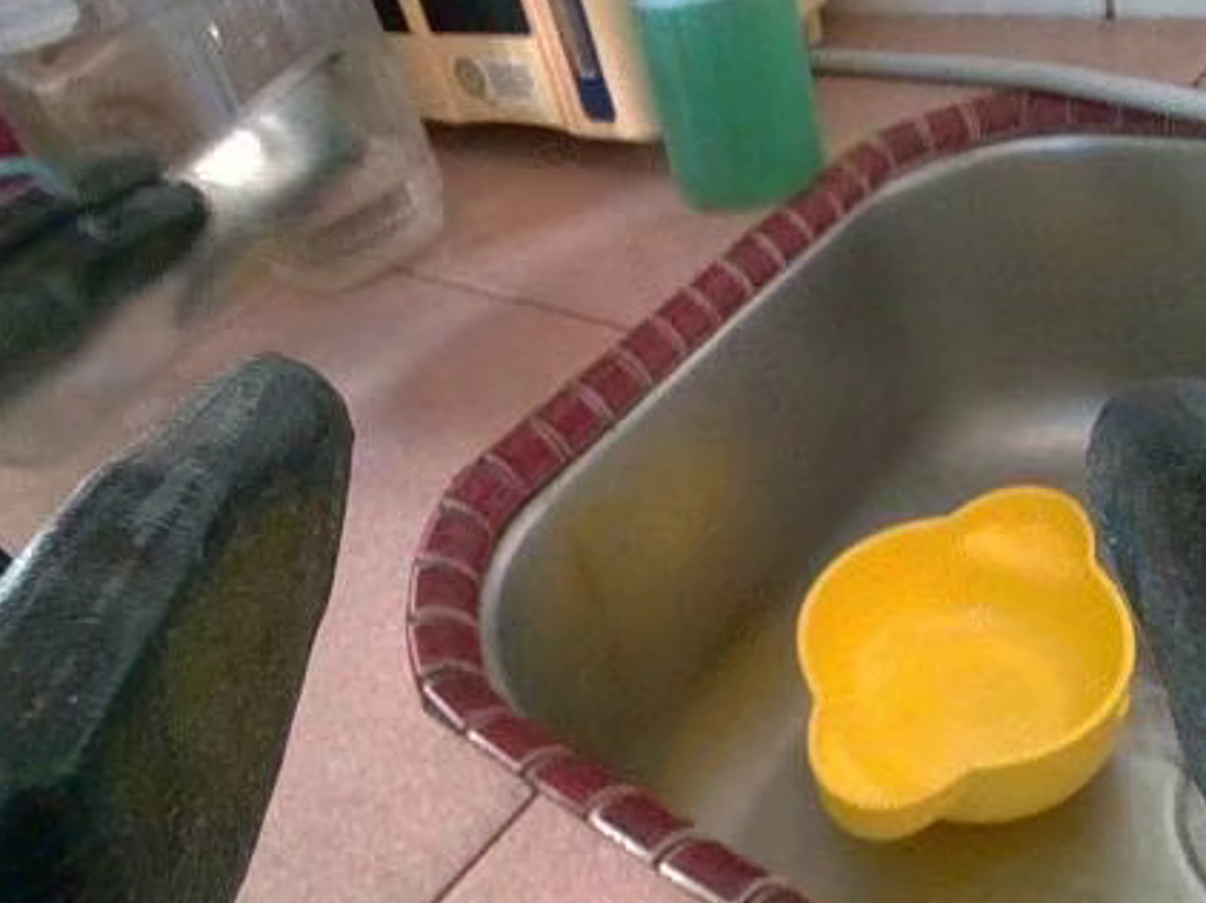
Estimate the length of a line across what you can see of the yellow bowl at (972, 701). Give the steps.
True size ≈ 10.9 cm
Edge pixels: (941, 516), (994, 823)
Size in the image = √((994 − 941)² + (823 − 516)²) = 312 px
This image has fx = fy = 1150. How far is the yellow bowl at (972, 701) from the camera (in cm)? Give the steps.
Depth = focal length × true size ÷ size in the image = 1150 × 10.9 ÷ 312 = 40.2 cm
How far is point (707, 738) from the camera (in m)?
0.40
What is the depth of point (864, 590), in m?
0.41
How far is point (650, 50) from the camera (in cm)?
41.2
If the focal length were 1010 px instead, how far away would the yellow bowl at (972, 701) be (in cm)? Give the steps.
Depth = focal length × true size ÷ size in the image = 1010 × 10.9 ÷ 312 = 35.3 cm
